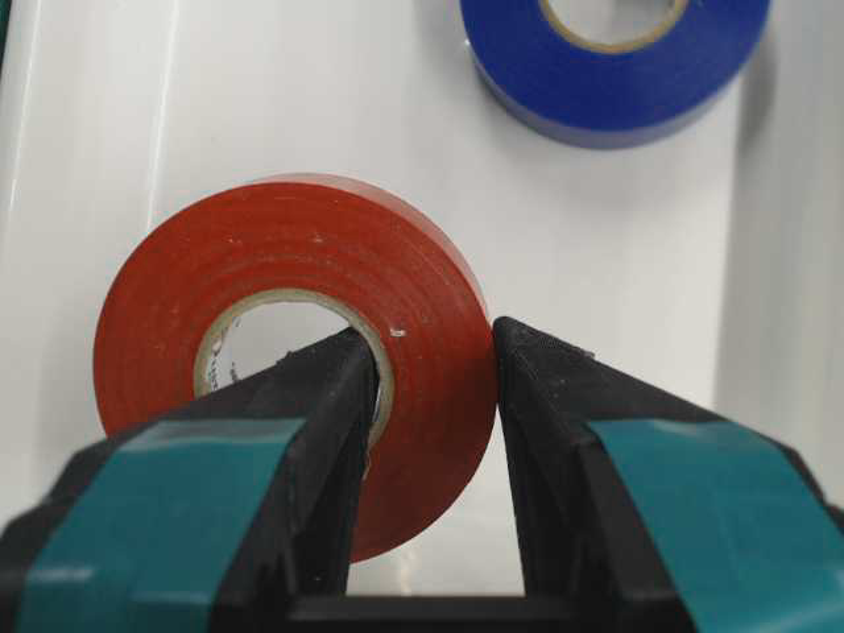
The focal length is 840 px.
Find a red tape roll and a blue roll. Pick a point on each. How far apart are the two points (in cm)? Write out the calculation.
Red tape roll: pixel (332, 240), depth ~ 12.3 cm
Blue roll: pixel (584, 92), depth ~ 20.1 cm
Difference across the image ~ 6.8 cm
Depth difference = 20.1 - 12.3 = 7.8 cm
Distance = sqrt(difference across the image**2 + depth difference**2) = sqrt(6.8**2 + 7.8**2) = 10.3 cm
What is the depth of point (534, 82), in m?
0.203
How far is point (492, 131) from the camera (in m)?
0.220
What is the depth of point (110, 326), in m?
0.128
